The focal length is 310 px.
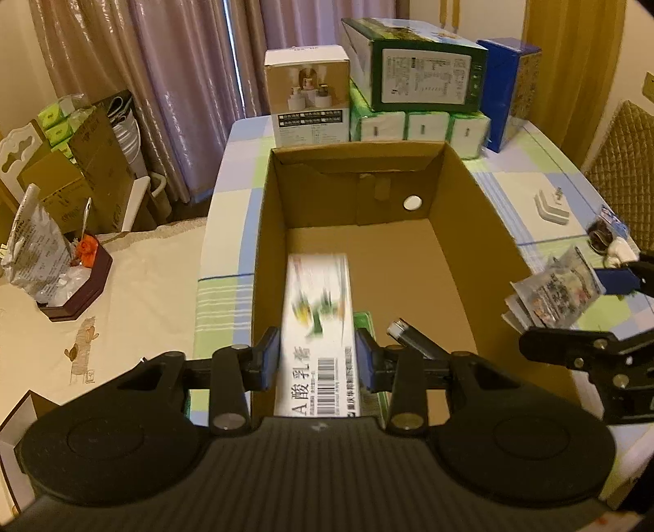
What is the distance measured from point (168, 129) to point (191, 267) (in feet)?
3.378

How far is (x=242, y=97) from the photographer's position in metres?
1.327

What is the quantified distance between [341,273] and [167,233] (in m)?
0.817

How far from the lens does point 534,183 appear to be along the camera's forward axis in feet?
1.558

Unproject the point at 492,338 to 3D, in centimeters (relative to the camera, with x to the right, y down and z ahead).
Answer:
(17.3, 7.9, 26.2)

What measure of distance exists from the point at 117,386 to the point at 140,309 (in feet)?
2.392

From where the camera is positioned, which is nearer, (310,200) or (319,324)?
(319,324)

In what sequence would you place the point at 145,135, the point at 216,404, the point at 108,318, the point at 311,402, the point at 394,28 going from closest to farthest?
the point at 216,404
the point at 311,402
the point at 394,28
the point at 108,318
the point at 145,135

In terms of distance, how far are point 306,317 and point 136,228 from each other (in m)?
1.132

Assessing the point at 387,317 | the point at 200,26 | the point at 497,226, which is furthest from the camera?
the point at 200,26

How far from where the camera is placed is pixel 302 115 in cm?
47.1

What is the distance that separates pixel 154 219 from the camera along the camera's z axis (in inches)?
49.57

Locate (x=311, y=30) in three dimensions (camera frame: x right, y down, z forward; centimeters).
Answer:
(-3.3, -104.3, 110.1)

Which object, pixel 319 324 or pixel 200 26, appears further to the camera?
pixel 200 26

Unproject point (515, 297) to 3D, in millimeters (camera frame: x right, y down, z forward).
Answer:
(105, 20, 137)

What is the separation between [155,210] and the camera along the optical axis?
129.2 cm

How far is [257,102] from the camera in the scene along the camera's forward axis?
4.412 feet

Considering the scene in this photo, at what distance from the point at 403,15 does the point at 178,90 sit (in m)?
1.149

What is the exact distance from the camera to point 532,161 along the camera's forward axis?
520 millimetres

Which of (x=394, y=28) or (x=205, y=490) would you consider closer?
(x=205, y=490)

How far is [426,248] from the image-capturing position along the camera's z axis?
390 millimetres

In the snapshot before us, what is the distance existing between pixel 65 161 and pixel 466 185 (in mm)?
1036

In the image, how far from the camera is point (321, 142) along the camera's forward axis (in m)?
0.517
